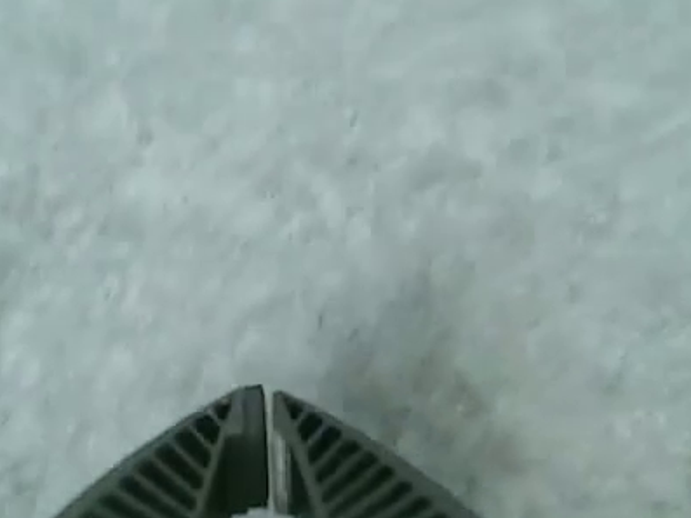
Query: Determine whether the surface at (0, 65) is located at a distance greater than 640 millimetres from the camera. True or false?
Result: False
Query: How far apart, point to point, are the surface at (368, 77) and the surface at (0, 65), in millimeters?
Result: 127 millimetres
Query: Let me know the depth of the surface at (491, 287). (in millimeters)
Result: 272 millimetres
Query: how much behind the surface at (194, 459) is the surface at (368, 77)
(in millimeters)
Result: 178 millimetres
Query: distance from camera to the surface at (669, 244), in millimeters?
Result: 299 millimetres
Query: Let me know the depth of the surface at (455, 385). (in millimeters)
Result: 254 millimetres
Query: Give me the depth of the surface at (150, 232). (in millimeters)
Result: 248 millimetres
